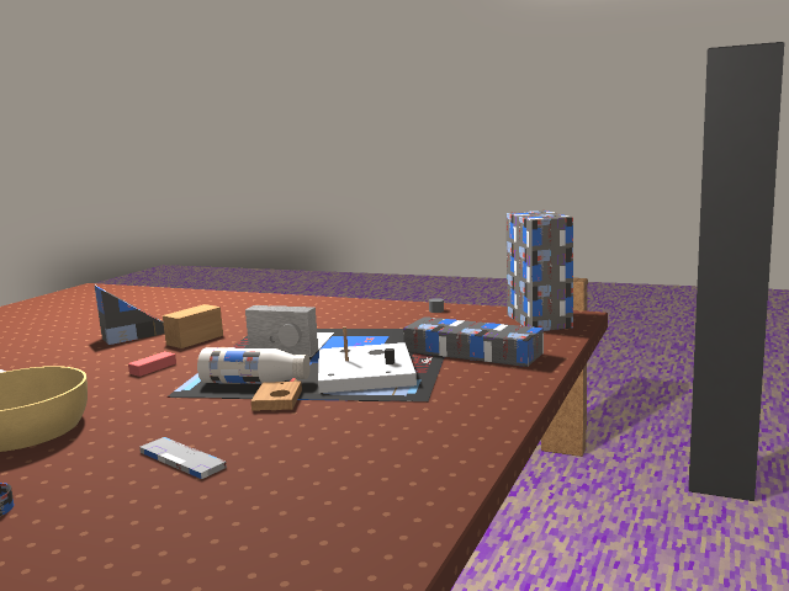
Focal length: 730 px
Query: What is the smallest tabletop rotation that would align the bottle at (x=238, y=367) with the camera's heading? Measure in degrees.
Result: About 78 degrees.
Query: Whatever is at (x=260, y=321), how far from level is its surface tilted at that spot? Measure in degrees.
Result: About 90 degrees.
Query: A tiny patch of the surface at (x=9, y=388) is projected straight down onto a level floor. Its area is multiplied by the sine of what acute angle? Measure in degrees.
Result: About 9 degrees.
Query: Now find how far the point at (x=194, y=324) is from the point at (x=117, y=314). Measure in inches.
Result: About 5 inches.
